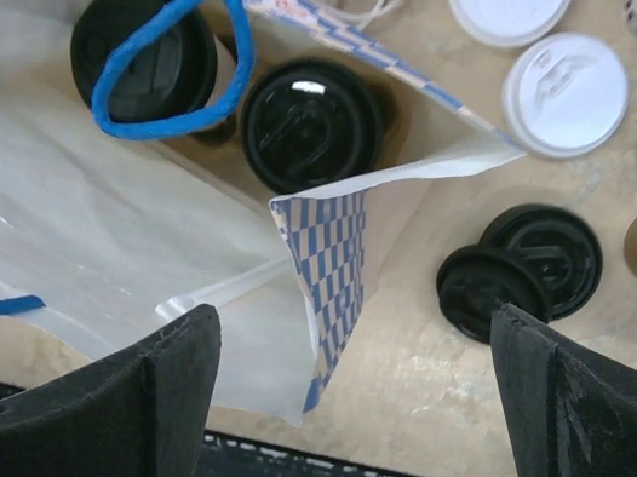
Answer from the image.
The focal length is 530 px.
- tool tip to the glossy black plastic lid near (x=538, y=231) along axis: 17.3 cm.
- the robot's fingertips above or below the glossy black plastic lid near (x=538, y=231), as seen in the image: Below.
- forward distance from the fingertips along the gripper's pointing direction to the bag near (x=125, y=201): 13.8 cm.
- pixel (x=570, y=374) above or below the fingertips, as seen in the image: Below.
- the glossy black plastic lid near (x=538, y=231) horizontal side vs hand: Right.
